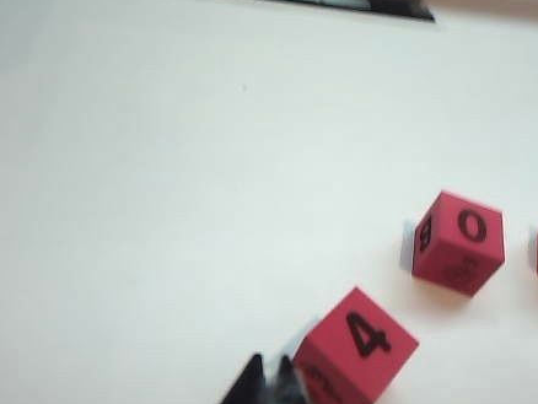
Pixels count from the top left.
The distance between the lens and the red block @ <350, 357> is 0.31 m.
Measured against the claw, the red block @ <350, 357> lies right.
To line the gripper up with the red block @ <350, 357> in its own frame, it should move 0.02 m right and 0.17 m down.
